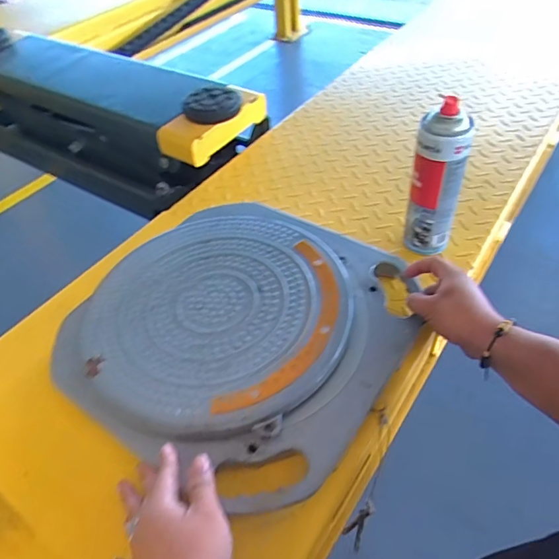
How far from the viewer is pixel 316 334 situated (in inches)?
20.93

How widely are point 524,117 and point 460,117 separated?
0.449 m

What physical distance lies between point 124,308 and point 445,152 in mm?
438

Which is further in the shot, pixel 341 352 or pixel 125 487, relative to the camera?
pixel 341 352

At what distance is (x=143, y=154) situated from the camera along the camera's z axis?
3.169 feet

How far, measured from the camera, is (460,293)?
0.519 metres

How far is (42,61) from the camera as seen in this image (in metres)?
1.198

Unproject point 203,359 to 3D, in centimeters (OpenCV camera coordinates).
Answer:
(-8.6, 9.0, 52.2)

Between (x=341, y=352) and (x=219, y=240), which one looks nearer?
(x=341, y=352)

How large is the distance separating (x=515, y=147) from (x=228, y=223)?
1.772 ft

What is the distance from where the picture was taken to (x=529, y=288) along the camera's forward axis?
1.989 meters

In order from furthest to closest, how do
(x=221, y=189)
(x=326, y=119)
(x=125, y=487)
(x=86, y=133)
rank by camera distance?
(x=86, y=133)
(x=326, y=119)
(x=221, y=189)
(x=125, y=487)

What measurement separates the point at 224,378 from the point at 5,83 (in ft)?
3.139

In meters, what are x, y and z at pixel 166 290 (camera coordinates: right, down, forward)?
(-0.146, 0.014, 0.600)

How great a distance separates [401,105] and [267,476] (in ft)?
2.588

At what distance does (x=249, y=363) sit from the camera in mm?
514

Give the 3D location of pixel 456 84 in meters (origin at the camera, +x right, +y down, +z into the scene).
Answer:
(0.385, -0.422, 1.002)

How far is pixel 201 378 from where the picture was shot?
0.506m

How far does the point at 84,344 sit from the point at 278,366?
233 millimetres

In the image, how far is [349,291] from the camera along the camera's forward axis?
59.0cm

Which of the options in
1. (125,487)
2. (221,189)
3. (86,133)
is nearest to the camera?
(125,487)

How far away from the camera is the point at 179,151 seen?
0.854m

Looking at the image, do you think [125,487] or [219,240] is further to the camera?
[219,240]
